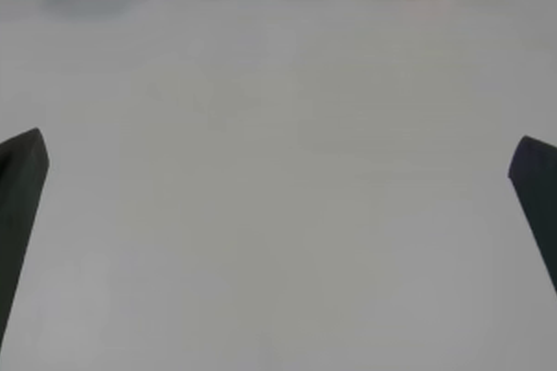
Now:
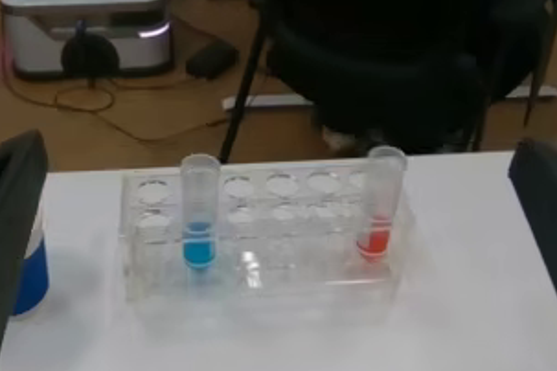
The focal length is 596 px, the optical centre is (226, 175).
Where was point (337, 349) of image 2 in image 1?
[386, 8]
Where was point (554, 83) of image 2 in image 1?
out of view
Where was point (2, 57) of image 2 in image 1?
out of view
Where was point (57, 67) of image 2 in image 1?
out of view
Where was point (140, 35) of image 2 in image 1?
out of view
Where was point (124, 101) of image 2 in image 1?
out of view
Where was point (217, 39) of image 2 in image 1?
out of view
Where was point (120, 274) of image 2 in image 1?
out of view
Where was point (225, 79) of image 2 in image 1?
out of view
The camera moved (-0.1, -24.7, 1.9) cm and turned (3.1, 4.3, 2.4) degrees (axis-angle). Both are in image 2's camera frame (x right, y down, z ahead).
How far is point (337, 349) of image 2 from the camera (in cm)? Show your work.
In image 1: (386, 8)
Lens distortion: small
With the camera's turn undone = (386, 8) rotated by (-3.1, -4.3, -2.4) degrees = (331, 39)
Disparity in y = 39 - 349 = -310 px
Pixels from centre = 39 - 175 = -136 px
Depth = (focal length * move down - pixels from centre * move ahead) / disparity = (596 * (-24.7) - (-136) * 1.9) / (-310) = (-14721.2 - (-258.4)) / (-310) = -14462.8 / (-310) = 46.7 cm
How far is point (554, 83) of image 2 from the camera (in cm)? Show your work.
In image 1: out of view, so can't triangulate
Depth by eye: about 213.9 cm
